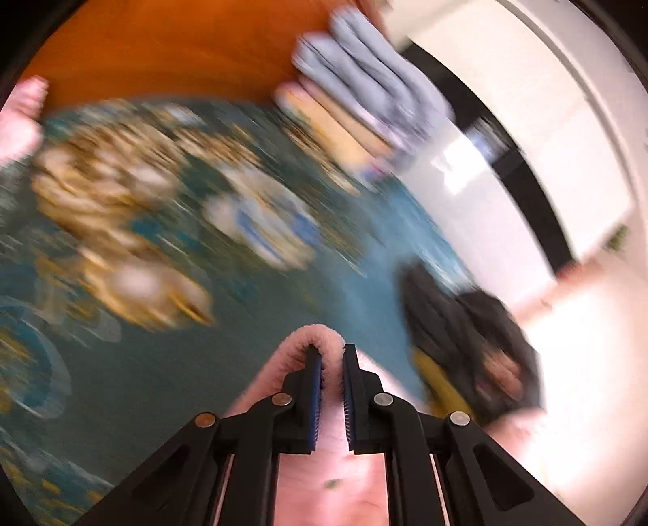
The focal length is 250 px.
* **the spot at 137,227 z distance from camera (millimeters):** 159
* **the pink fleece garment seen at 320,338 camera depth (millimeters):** 113
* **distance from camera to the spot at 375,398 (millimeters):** 76
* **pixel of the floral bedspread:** 162,227
